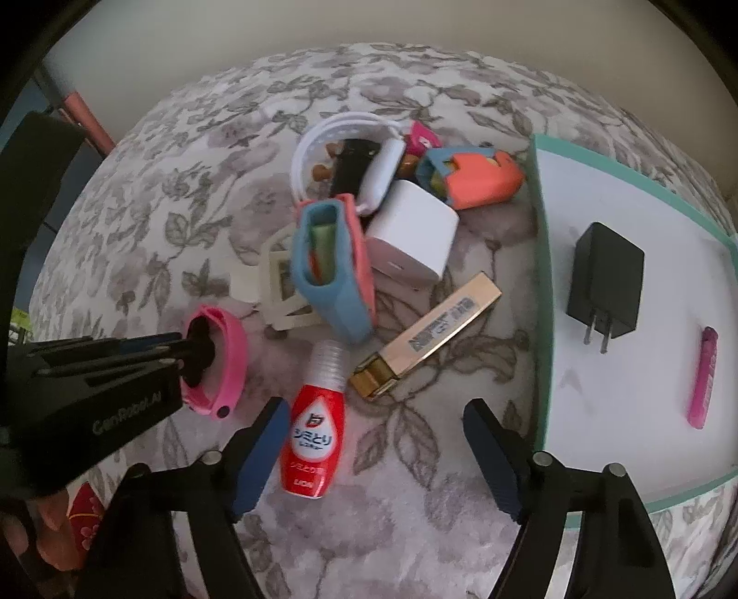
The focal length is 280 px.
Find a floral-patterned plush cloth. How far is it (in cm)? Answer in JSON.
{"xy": [190, 192], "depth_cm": 21.1}
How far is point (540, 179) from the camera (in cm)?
12.6
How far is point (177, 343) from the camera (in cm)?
12.3
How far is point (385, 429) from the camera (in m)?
0.132
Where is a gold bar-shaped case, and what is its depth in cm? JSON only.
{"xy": [383, 369], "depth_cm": 12.2}
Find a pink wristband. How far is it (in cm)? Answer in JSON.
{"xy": [224, 402], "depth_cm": 12.8}
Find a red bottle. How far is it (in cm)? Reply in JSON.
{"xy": [311, 454], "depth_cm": 11.4}
